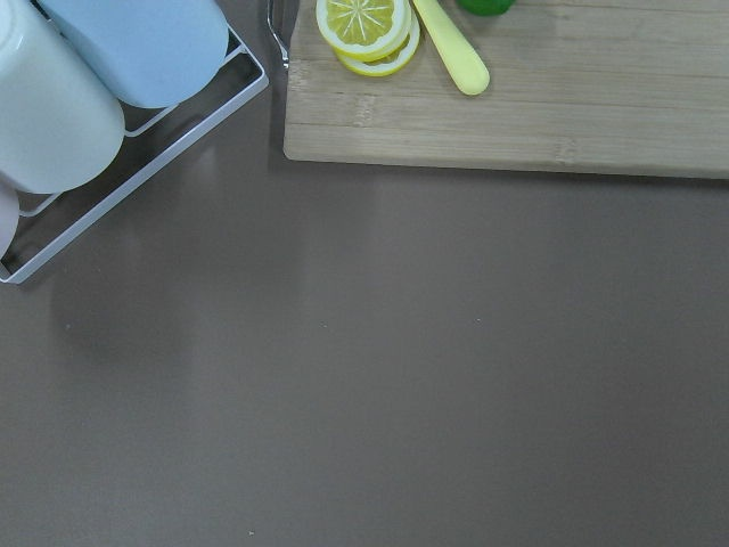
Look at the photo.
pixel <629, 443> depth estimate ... 13.7 inches
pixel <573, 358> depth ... 13.9 inches
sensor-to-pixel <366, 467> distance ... 13.9 inches
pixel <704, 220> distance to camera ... 14.0 inches
